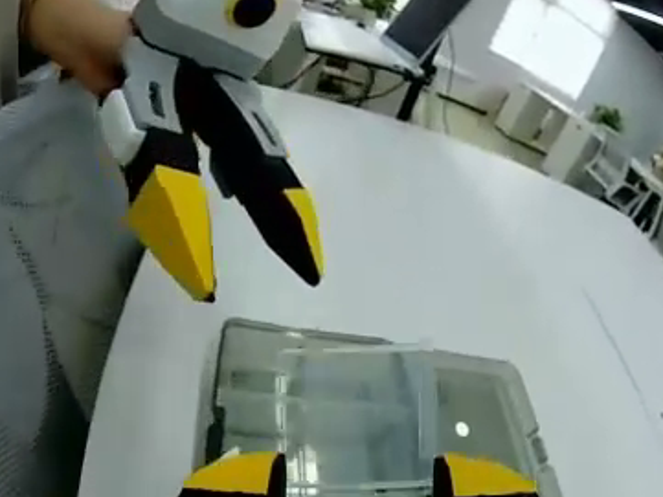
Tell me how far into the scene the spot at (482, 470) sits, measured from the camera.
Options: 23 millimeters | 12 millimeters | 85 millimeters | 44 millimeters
85 millimeters
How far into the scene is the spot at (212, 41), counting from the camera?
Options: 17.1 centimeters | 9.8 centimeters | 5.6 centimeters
17.1 centimeters
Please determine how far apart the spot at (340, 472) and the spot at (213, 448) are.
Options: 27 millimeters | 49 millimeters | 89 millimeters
89 millimeters
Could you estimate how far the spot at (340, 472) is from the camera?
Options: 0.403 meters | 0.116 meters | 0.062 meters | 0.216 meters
0.216 meters
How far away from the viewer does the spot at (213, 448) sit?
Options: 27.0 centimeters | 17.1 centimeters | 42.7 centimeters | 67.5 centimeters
17.1 centimeters
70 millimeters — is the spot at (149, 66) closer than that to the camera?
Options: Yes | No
No
